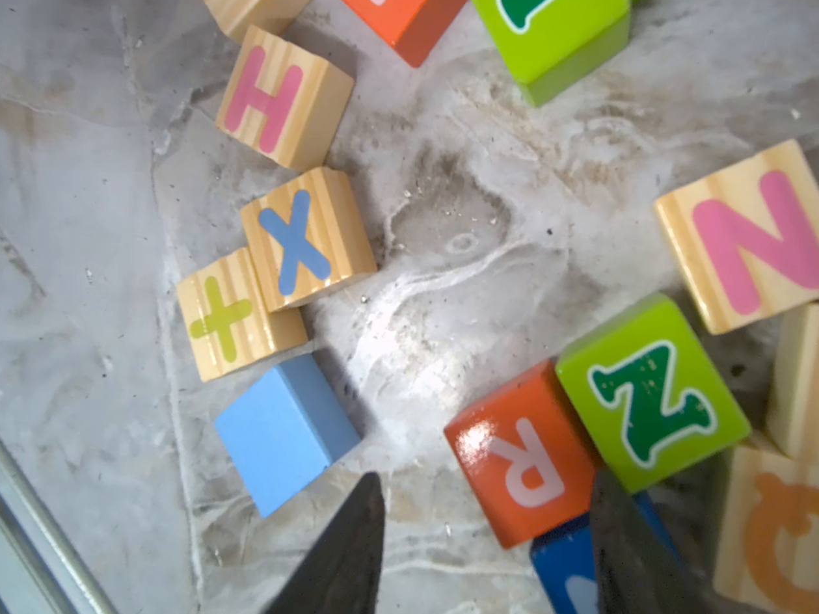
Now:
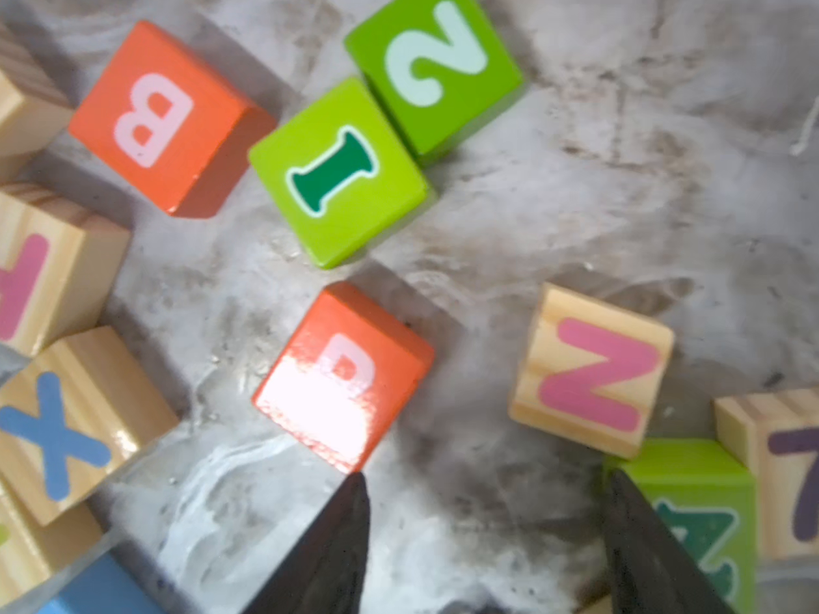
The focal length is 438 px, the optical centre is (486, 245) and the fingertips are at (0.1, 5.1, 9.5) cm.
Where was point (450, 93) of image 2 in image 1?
out of view
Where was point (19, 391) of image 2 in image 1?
[280, 200]
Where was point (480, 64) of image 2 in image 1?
out of view
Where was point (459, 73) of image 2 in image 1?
out of view
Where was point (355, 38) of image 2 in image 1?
out of view
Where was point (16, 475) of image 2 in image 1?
[262, 265]
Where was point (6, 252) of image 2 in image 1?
[273, 82]
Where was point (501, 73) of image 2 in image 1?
out of view
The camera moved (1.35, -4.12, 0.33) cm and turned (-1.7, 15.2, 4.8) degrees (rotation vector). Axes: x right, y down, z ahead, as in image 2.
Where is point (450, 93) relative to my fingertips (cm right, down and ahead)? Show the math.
Match in image 1: out of view, so can't triangulate
Depth ≈ 9.5 cm
Right of the camera ≈ -0.8 cm
Down from the camera ≈ -3.1 cm
Offset = (right, down, depth) − fingertips = (-0.8, -3.1, 9.5) − (0.1, 5.1, 9.5) = (-0.9, -8.2, 0.0) cm
Between the fingers? no
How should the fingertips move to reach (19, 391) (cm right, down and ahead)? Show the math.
Match in image 1: (280, 200)
Lens distortion: small
Corrected for the turn = (280, 200) rotated by (1.7, -15.2, -4.8) degrees = (108, 203)
Shift in y = 203 − 391 = -188 px
Pixels from centre = 203 − 245 = -42 px
Depth = (focal length × move down − pixels from centre × move ahead) ÷ shift = (438 × (-4.12) − (-42) × 0.33) ÷ (-188) = (-1804.56 − (-13.86)) ÷ (-188) = -1790.7 ÷ (-188) = 9.5 cm
Right of the camera ≈ -10.2 cm
Down from the camera ≈ 3.0 cm
Offset = (right, down, depth) − fingertips = (-10.2, 3.0, 9.5) − (0.1, 5.1, 9.5) = (-10.3, -2.1, 0.0) cm
Between the fingers? no
